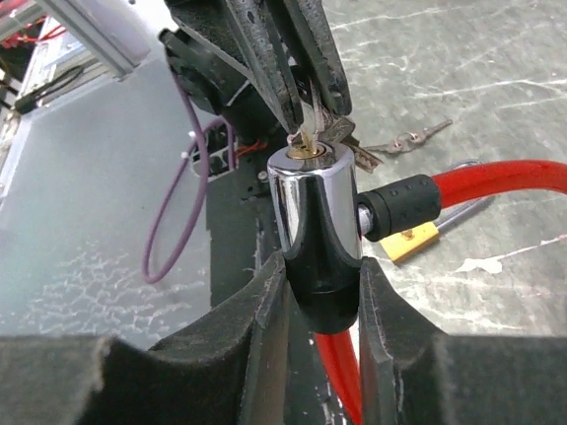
Point (219, 175) is farther from the camera than point (265, 232) by 0.076 m.
Point (96, 52) is at a depth of 0.710 m.
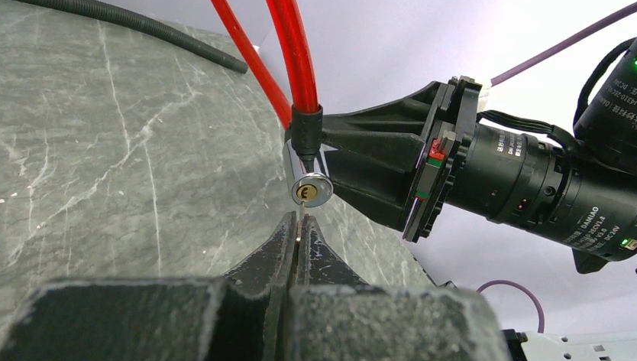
Point (112, 62) is farther from the camera than point (30, 164) by 0.153 m.
Point (541, 216) is at a depth of 0.191 m.
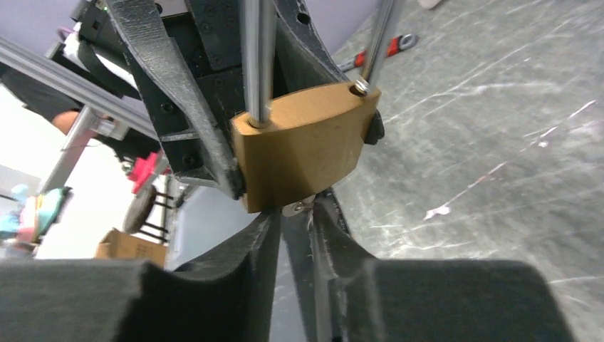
Point (517, 181) is at a depth of 0.333 m.
